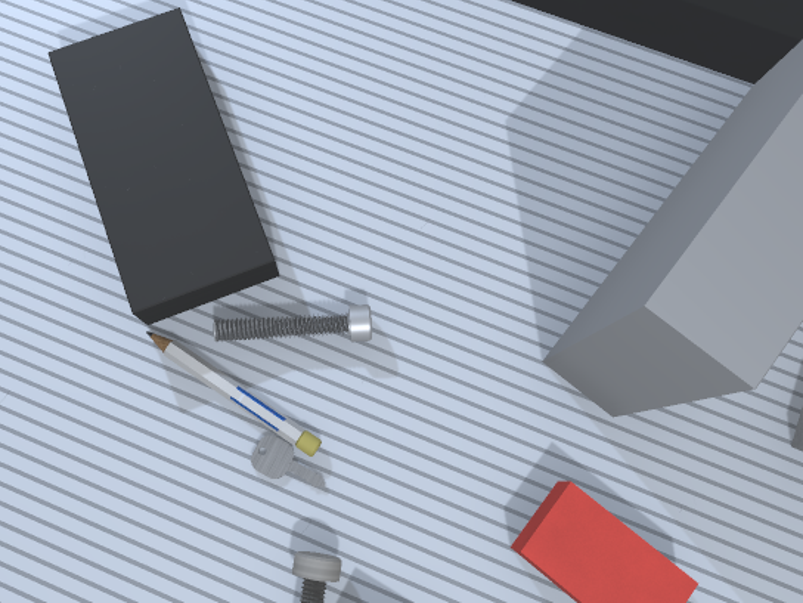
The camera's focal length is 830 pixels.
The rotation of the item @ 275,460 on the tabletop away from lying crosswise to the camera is 27°.
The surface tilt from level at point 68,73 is 0°.
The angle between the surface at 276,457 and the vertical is 90°.
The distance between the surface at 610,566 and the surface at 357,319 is 16 centimetres.
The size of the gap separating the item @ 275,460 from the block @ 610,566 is 9 centimetres.
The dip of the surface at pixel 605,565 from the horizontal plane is 0°.
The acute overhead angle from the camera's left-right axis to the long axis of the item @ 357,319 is 4°.
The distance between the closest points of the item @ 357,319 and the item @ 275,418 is 1 centimetre.
